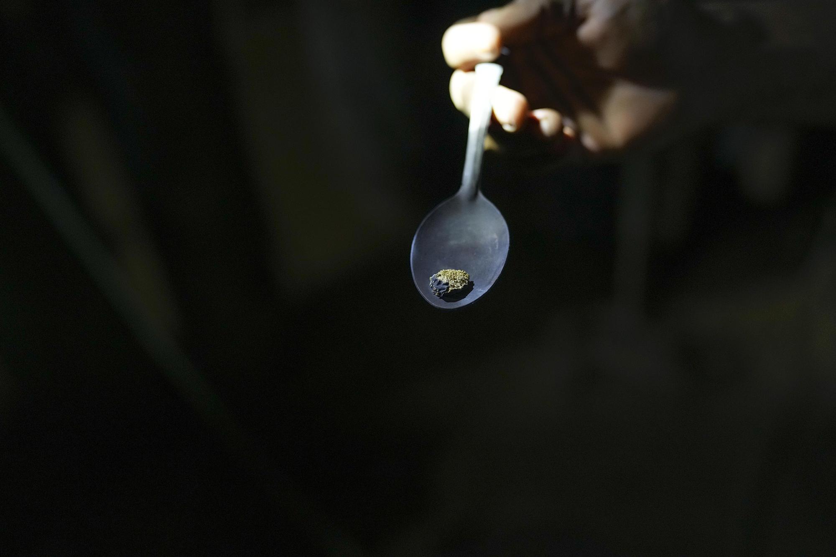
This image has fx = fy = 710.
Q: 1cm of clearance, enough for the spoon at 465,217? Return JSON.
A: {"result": false}
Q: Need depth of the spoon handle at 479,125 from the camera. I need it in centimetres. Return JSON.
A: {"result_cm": 27.8}
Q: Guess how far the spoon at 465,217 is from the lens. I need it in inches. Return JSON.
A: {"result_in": 11.6}
